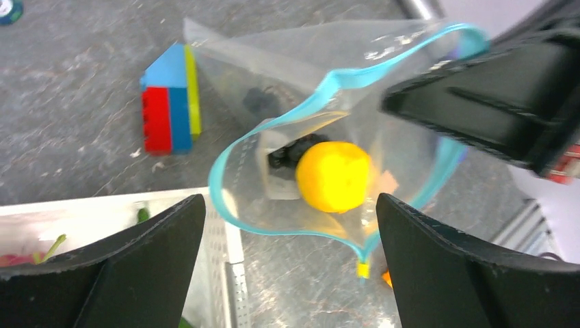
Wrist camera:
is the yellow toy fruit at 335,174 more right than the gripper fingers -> yes
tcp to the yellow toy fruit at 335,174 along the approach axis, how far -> 74 mm
